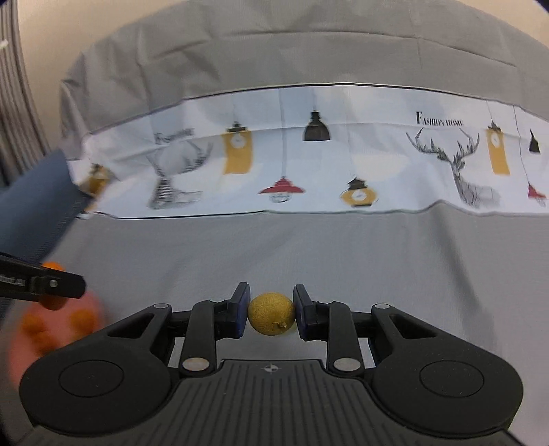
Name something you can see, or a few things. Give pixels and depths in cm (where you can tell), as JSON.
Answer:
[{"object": "white printed band", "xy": [308, 164]}, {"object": "small yellow lemon", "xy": [271, 313], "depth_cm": 12.1}, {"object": "plate", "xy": [21, 350]}]

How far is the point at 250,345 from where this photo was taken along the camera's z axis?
24.5 cm

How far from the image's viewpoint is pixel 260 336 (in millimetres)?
252

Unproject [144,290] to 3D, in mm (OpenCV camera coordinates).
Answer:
(-177, 83, 319)

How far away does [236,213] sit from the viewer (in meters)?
0.427

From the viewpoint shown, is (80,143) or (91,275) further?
(80,143)

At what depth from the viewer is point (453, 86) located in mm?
415

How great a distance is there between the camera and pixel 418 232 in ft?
1.087

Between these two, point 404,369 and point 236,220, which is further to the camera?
point 236,220

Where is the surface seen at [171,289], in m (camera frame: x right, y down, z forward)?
(-0.136, 0.079, 0.318)

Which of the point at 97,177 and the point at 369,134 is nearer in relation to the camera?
the point at 369,134

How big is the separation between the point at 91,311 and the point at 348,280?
0.331 meters

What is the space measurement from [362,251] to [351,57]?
411mm

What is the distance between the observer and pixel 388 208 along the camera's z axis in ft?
1.251

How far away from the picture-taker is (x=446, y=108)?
438 mm

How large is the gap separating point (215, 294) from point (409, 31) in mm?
652

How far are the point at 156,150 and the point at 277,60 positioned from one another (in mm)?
345

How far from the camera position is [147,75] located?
459 mm
